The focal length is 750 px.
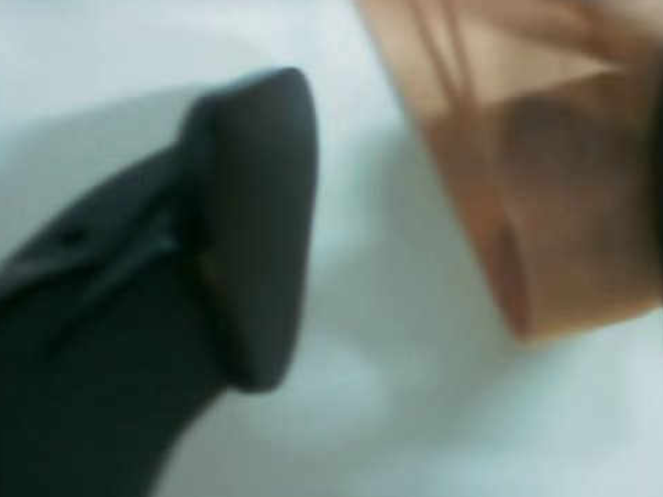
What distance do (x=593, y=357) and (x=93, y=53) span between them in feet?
0.335

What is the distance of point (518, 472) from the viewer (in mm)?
135

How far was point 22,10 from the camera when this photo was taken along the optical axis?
14.6cm

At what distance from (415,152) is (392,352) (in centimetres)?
3.7

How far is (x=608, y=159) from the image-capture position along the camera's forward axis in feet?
0.339

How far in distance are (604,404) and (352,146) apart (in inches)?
2.42

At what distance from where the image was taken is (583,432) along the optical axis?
0.128 metres

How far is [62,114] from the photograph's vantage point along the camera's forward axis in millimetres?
149

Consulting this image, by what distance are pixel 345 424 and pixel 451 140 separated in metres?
0.058

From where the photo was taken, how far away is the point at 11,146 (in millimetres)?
155

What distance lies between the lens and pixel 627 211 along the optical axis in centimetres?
10.4

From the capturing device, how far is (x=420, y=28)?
0.367 feet

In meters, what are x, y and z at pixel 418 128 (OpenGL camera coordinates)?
(0.014, 0.019, -0.119)

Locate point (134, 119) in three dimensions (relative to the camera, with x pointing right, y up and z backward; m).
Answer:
(-0.034, 0.023, -0.143)

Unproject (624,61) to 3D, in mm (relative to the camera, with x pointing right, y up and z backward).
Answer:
(41, 26, -99)

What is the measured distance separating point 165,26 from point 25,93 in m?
0.032

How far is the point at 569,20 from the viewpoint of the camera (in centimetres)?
10.0
